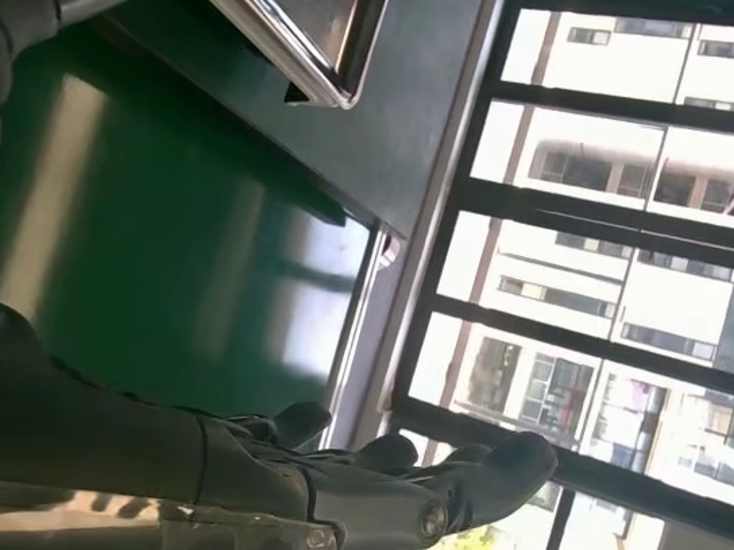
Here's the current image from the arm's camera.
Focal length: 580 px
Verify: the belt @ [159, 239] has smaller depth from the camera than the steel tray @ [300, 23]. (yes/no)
no
